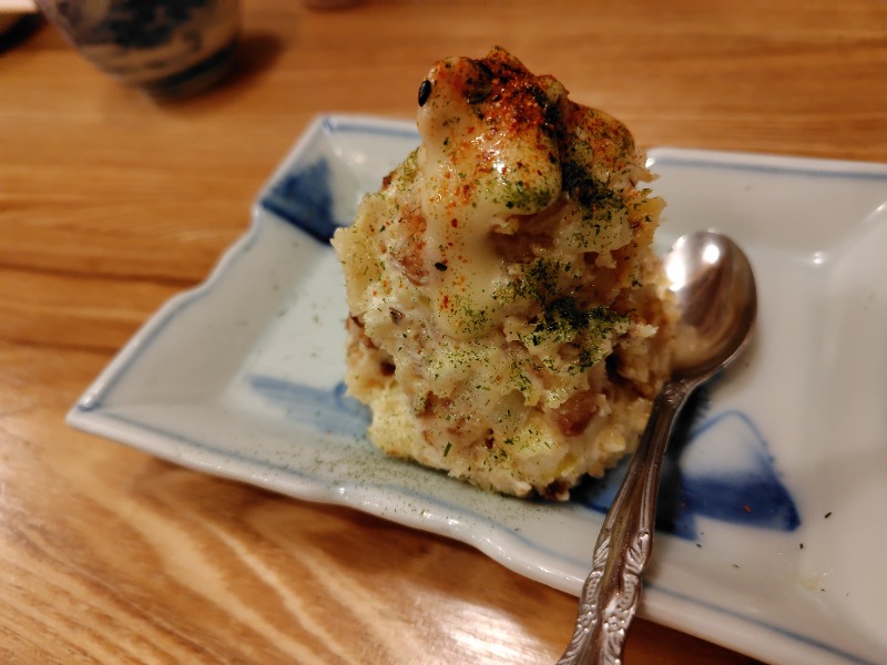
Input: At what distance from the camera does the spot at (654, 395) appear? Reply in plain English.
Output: The camera is separated from the spot at (654, 395) by 16.7 centimetres.
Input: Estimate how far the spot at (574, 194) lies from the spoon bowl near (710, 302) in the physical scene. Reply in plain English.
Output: From the spoon bowl near (710, 302) to the spot at (574, 194) it is 5.2 centimetres.
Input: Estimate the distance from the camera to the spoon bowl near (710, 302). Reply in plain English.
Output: Along the camera's viewing axis, the spoon bowl near (710, 302) is 17.9 centimetres out.
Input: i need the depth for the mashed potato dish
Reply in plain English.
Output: The camera sees the mashed potato dish at a depth of 14.7 centimetres.
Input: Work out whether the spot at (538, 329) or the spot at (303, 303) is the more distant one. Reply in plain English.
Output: Measured from the camera, the farther of the spot at (538, 329) and the spot at (303, 303) is the spot at (303, 303).
